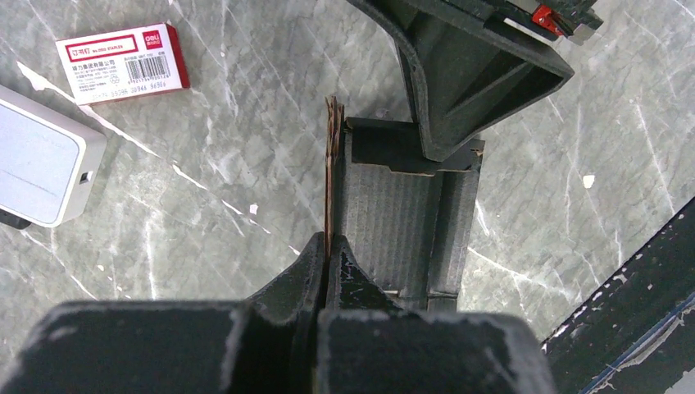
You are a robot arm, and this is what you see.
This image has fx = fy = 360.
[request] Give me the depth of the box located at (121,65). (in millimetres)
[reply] Close to 215 millimetres.
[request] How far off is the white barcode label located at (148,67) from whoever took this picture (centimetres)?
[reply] The depth is 22 centimetres.
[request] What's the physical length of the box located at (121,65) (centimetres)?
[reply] About 7 centimetres, I think.
